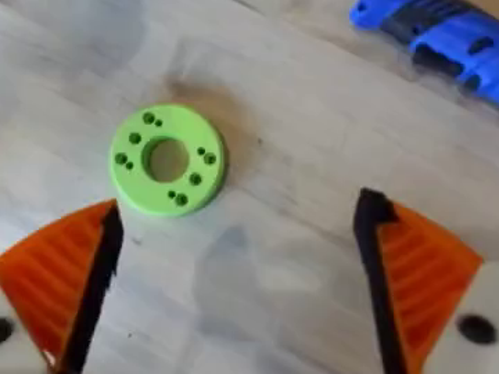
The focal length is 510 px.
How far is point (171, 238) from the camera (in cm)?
41.4
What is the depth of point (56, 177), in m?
0.43
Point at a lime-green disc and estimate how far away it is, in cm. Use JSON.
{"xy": [162, 122], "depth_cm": 40.3}
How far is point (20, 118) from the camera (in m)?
0.45
